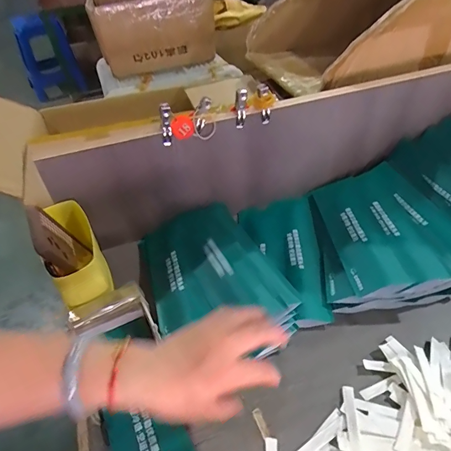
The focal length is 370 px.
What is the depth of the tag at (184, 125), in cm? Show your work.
Edges: (182, 112), (182, 139)
Physical span ~ 4.0 cm
Span in the image = 139 - 112 = 27 px
Depth = focal length * physical span / span in the image = 370 * 4.0 / 27 = 54.8 cm
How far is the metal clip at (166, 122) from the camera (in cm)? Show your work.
Edges: (164, 102), (169, 146)
Physical span ~ 6.5 cm
Span in the image = sqrt((169 - 164)**2 + (146 - 102)**2) = 44 px
Depth = focal length * physical span / span in the image = 370 * 6.5 / 44 = 54.7 cm
